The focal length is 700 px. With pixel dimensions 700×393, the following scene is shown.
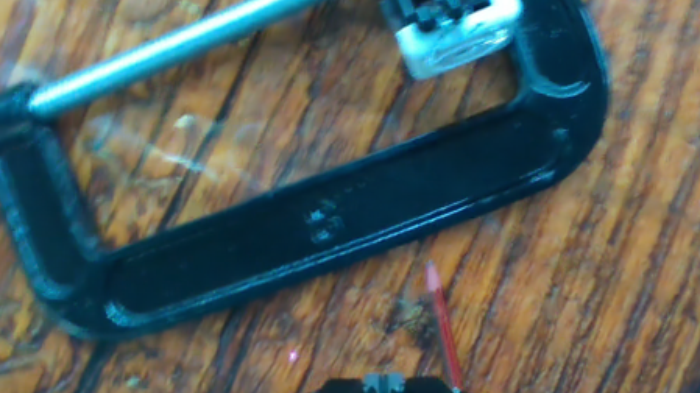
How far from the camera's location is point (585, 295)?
1.089 ft

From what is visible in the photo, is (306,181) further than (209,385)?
No

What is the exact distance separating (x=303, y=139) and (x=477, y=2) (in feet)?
0.42

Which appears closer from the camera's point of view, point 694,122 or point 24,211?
point 694,122

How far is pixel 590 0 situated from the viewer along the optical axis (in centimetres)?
32.9

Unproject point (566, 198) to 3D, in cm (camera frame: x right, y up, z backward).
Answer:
(10.4, -0.1, -33.2)

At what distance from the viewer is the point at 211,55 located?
1.169ft

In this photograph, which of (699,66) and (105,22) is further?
(105,22)

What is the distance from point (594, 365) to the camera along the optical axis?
13.07 inches

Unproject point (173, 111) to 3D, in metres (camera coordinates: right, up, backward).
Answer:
(-0.088, 0.043, -0.360)

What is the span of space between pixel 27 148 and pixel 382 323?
0.19 meters

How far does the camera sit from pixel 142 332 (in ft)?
1.16

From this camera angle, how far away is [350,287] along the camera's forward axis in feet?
1.14

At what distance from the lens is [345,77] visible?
0.35 m

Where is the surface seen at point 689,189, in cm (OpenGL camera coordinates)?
(16.1, 0.3, -32.4)

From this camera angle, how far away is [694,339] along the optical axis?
0.33 m

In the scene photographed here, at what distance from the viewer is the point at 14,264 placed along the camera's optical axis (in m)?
0.37

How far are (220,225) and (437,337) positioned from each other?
0.12 m

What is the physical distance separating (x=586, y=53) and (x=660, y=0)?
0.05 metres

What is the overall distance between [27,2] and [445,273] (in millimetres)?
250
